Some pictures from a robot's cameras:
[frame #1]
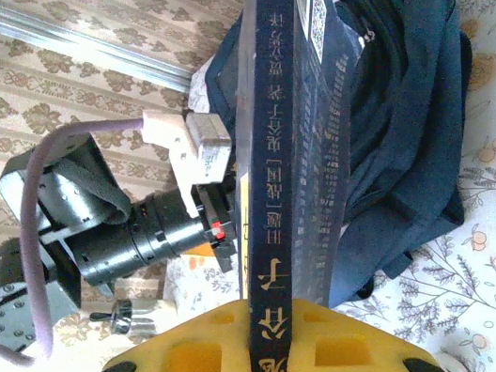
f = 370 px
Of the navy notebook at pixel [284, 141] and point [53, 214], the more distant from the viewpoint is point [53, 214].
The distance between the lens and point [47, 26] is 78.1 cm.
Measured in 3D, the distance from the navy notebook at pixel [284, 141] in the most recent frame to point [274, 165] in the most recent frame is 0.5 cm.
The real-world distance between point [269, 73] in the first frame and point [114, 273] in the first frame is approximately 27.8 cm.
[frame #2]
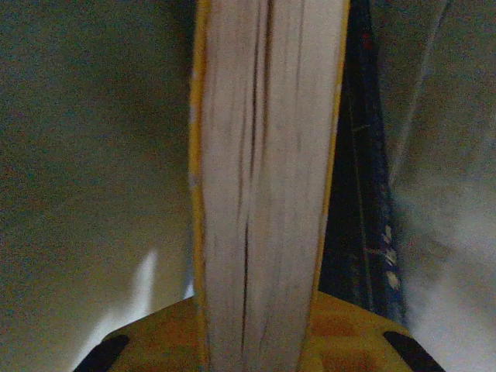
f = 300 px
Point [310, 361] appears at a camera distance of 5.5 cm.
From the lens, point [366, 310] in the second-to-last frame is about 32.7 cm away.
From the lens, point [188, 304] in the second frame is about 7.7 cm away.
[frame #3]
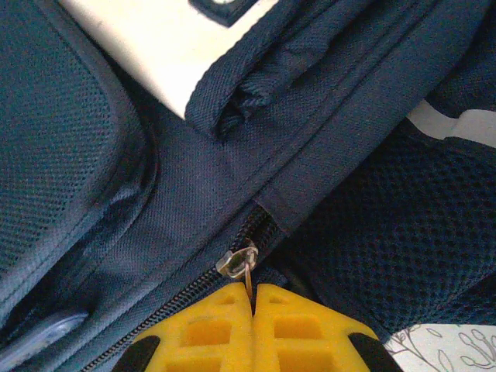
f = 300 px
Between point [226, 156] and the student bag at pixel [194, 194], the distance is 1.7 cm.
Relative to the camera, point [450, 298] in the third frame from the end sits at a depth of 26.3 cm.
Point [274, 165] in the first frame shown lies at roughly 6.8 cm from the camera.
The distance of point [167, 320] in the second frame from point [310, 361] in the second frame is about 3.4 cm.
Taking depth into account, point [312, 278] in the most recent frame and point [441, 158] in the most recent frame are 6.2 cm apart.
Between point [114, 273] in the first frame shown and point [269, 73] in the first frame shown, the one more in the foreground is point [269, 73] in the first frame shown.
